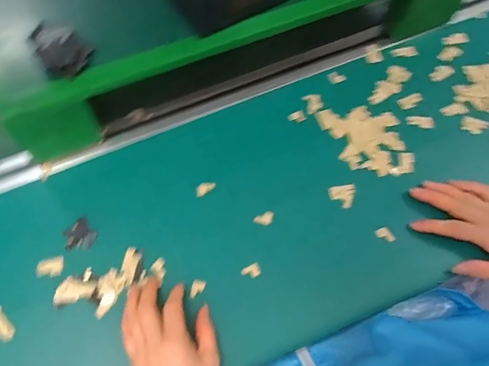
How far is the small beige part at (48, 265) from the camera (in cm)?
45.6
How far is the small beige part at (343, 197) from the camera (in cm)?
47.9
